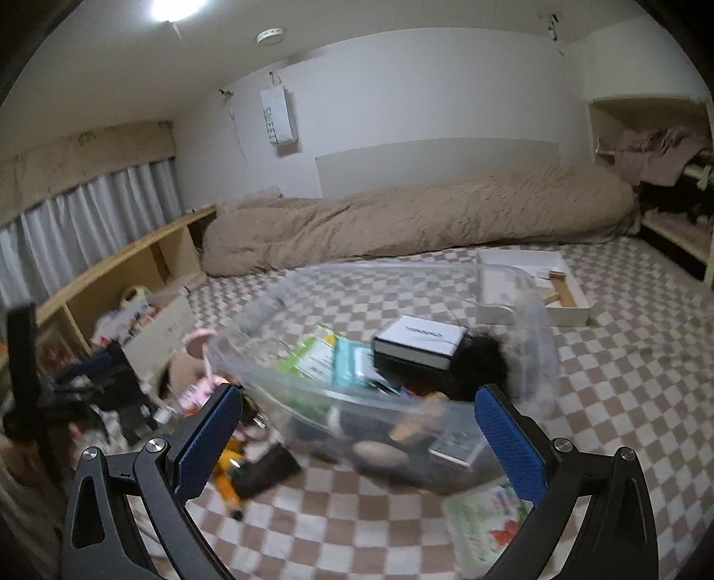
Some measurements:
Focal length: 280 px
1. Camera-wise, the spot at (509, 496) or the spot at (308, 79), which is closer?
The spot at (509, 496).
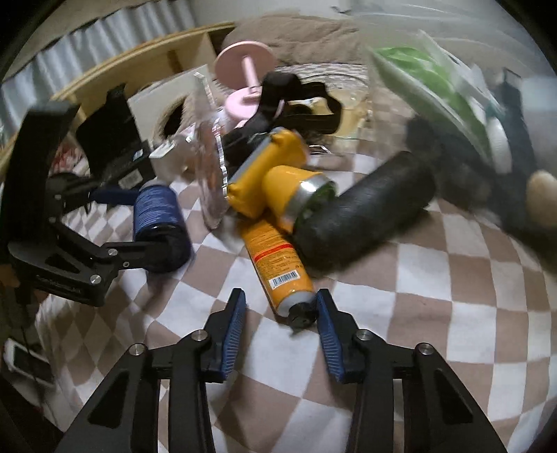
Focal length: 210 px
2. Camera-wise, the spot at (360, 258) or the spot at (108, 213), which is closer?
The spot at (360, 258).
